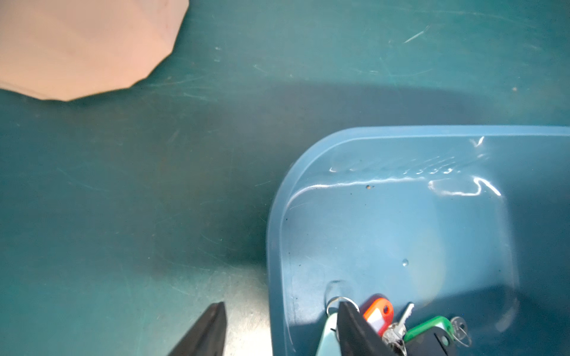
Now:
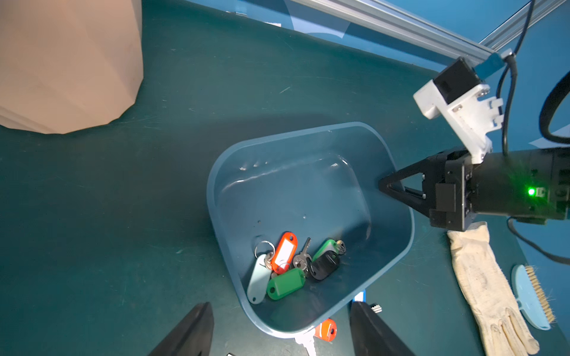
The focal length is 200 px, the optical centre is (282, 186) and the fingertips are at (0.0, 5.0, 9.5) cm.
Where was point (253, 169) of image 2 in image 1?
[346, 173]
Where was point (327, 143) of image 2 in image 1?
[472, 155]
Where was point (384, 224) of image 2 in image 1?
[546, 301]
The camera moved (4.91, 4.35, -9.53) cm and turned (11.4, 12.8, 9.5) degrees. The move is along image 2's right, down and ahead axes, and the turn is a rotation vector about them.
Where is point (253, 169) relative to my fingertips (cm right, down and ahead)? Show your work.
Same point in image 1: (346, 173)
Lens distortion: small
Corrected for the turn = (346, 173) rotated by (-11.4, -12.8, -9.5) degrees = (300, 206)
Disparity in x = 300 - 253 = 47 px
Pixels from centre = 300 - 282 = 18 px
Depth = (focal length * move right - pixels from centre * move ahead) / disparity = (200 * 4.91 - 18 * (-9.53)) / 47 = (982 - (-171.54)) / 47 = 1153.54 / 47 = 24.5 cm
Right of the camera ~ -3.5 cm
Down from the camera ~ -1.9 cm
From the fingertips = (right, down, depth) - fingertips = (-3.5, -1.9, 24.5) - (0.0, 5.0, 9.5) = (-3.5, -6.9, 15.0) cm
Would the fingertips close on that exact spot? no
